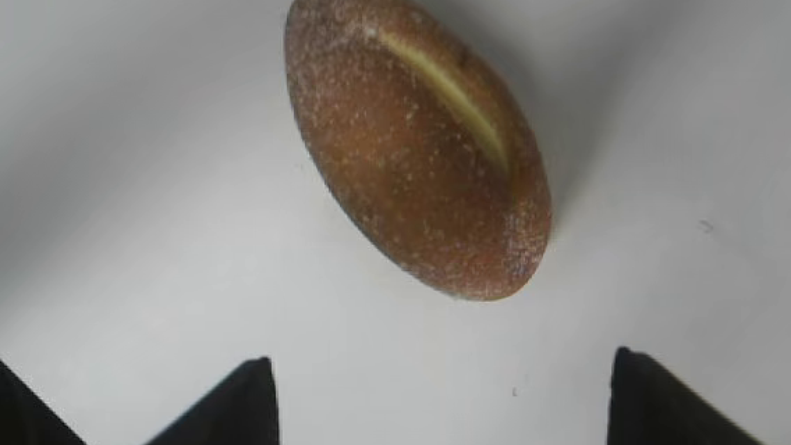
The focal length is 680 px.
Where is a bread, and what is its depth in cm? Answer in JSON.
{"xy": [422, 146], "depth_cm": 19.5}
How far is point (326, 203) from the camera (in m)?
0.257
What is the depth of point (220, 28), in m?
0.245
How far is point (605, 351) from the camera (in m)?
0.270
